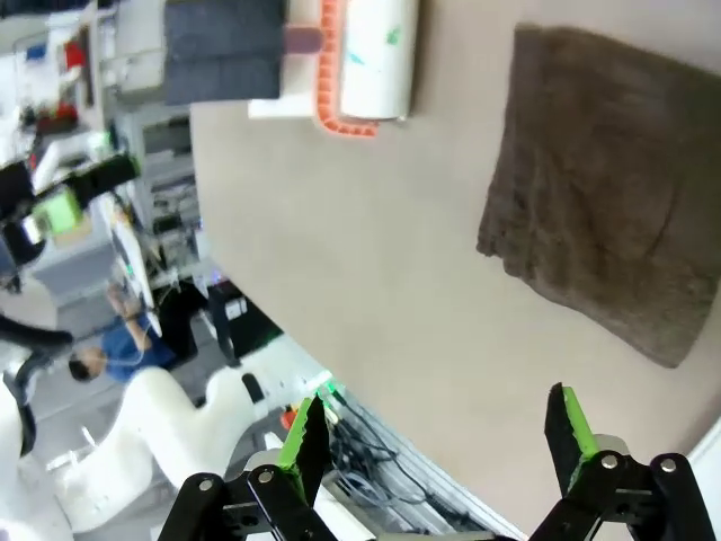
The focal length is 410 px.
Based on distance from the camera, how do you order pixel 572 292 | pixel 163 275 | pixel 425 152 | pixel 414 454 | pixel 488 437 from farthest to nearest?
1. pixel 163 275
2. pixel 414 454
3. pixel 488 437
4. pixel 425 152
5. pixel 572 292

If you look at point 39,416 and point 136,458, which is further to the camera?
point 39,416

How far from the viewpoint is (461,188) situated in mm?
280

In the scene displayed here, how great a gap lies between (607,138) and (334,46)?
7.05 inches

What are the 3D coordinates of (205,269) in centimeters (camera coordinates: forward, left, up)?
(216.1, 81.9, 7.1)

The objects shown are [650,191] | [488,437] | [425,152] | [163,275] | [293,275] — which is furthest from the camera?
[163,275]

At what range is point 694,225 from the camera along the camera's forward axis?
6.28 inches

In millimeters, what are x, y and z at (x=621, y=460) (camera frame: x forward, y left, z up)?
(75, -62, -41)

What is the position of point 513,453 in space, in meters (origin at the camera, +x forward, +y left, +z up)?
(0.325, -0.140, -0.151)

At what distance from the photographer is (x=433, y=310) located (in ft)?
1.125

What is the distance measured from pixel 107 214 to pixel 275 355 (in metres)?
2.177

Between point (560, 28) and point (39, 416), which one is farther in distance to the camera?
point (39, 416)

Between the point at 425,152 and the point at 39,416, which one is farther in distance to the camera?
the point at 39,416

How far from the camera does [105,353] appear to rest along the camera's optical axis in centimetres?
216.5

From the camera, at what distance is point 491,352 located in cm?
30.8

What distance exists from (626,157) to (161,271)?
2.187m

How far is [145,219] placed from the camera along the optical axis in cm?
176.4

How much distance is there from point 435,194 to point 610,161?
137mm

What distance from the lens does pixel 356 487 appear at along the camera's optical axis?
34.73 inches

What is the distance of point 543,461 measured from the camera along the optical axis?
0.984ft

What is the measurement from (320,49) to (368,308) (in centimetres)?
25.1

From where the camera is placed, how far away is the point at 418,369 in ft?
1.265

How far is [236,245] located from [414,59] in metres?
0.431
